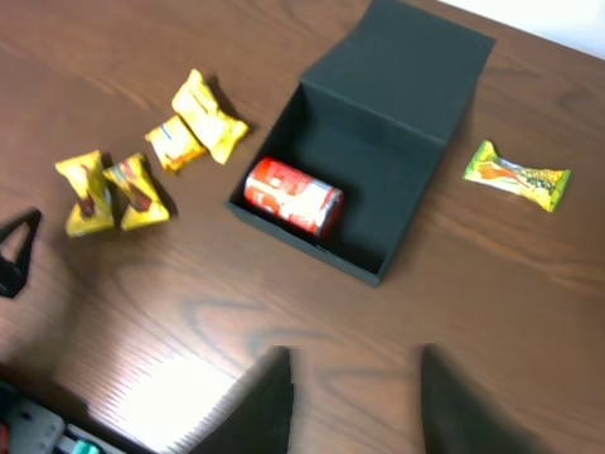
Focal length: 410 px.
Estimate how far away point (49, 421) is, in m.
0.453
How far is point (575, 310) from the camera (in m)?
0.511
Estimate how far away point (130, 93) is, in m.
0.596
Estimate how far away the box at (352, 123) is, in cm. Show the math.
Actual size: about 20.2 cm
Opposite edges: (293, 95), (436, 164)
Size in pixels = sqrt((436 - 293)^2 + (164 - 95)^2) = 159 px
Distance = focal length * actual size / size in pixels = 410 * 20.2 / 159 = 52.1 cm
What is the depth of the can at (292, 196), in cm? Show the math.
Actual size: about 5.9 cm
Opposite edges: (282, 217), (304, 173)
Size in pixels = sqrt((304 - 282)^2 + (217 - 173)^2) = 49 px
Distance = focal length * actual size / size in pixels = 410 * 5.9 / 49 = 49.4 cm
